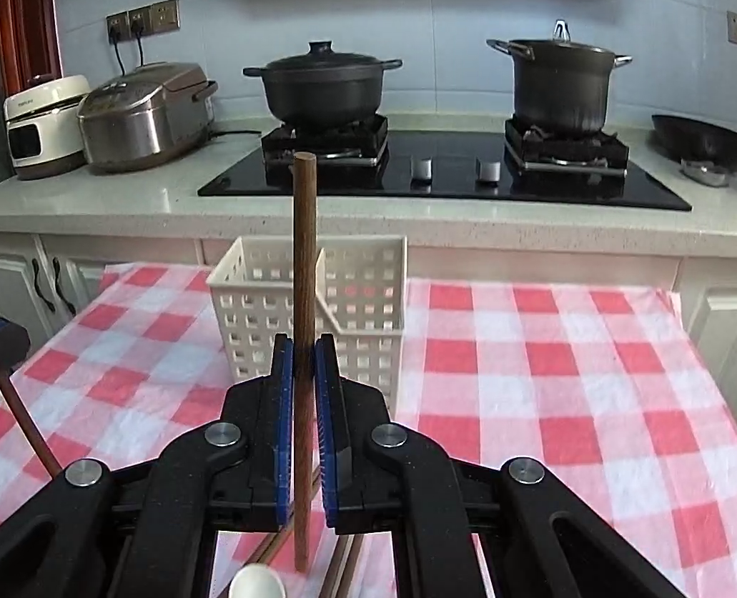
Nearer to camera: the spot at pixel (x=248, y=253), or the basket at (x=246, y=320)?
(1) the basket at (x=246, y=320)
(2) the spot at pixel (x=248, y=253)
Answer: 1
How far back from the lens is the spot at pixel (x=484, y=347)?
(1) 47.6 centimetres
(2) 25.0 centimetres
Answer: 1
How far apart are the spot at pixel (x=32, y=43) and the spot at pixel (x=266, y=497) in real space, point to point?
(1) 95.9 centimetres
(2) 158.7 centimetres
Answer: 2
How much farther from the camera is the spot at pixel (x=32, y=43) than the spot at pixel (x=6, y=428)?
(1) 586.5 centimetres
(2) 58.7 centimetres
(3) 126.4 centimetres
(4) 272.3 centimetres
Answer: 2
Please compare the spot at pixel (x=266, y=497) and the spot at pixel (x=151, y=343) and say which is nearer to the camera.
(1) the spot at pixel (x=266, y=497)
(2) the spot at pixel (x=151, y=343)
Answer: 1
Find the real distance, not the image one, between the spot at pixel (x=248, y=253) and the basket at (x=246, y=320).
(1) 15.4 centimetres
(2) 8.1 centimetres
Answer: 2
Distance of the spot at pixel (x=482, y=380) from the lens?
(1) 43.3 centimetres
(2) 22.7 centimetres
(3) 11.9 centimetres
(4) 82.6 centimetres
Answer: 1
